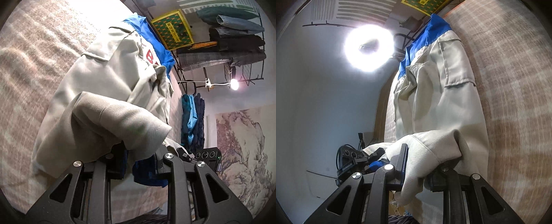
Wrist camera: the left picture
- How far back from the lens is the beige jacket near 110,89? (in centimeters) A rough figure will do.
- 17cm
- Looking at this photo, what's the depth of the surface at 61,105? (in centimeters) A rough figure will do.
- 11cm
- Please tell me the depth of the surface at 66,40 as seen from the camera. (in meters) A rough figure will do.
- 0.12m
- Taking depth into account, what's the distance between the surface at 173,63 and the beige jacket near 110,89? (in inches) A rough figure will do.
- 14in
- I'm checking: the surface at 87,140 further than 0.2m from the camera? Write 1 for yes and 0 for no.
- 0
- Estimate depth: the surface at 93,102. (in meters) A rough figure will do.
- 0.09m
